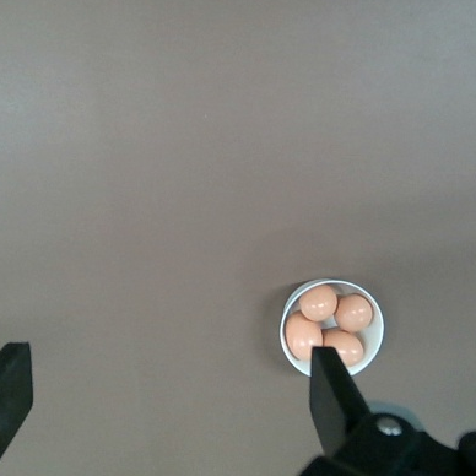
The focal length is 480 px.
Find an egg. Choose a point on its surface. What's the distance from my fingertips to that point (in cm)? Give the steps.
Where the fingertips would meet: pixel (175, 356), depth: about 16.4 cm
Egg: pixel (303, 334), depth: about 53.1 cm
Ahead = object depth - fingertip depth = 53.1 - 16.4 = 36.7 cm
Right of the fingertips: about 11.9 cm
Down from the fingertips: about 10.9 cm
Distance = sqrt(ahead^2 + right^2 + down^2) = sqrt(36.7^2 + 11.9^2 + 10.9^2) = 40.1 cm
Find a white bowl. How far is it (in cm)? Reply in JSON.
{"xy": [371, 335], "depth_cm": 54.0}
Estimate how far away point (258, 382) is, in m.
0.584
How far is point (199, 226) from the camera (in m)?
0.563
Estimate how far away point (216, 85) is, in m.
0.546
